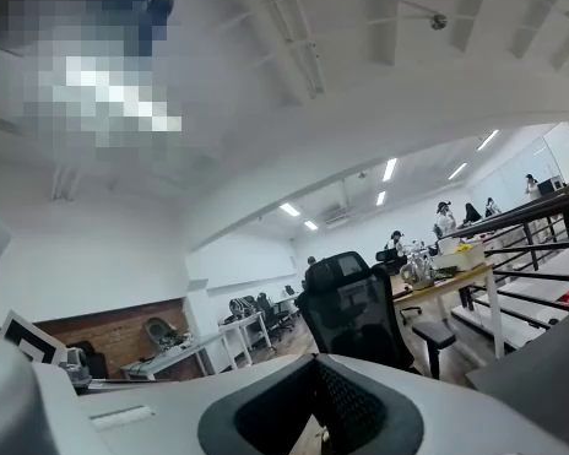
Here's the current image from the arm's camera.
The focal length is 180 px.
**how far is point 362,200 from the chair near 353,312 in real life**
Somewhere around 4.84 meters.

**Now find how far point 305,147 is from point 383,302.**
I get 2.18 meters.

**Compare point 188,221 with the chair near 353,312: which one is closer to the camera?**
The chair near 353,312 is closer.

**checking depth order, point 305,147 or point 331,277 nearer the camera?**
The nearer one is point 331,277.

**I'm wondering how far point 331,277 is from point 394,110.**
Looks like 2.44 meters.

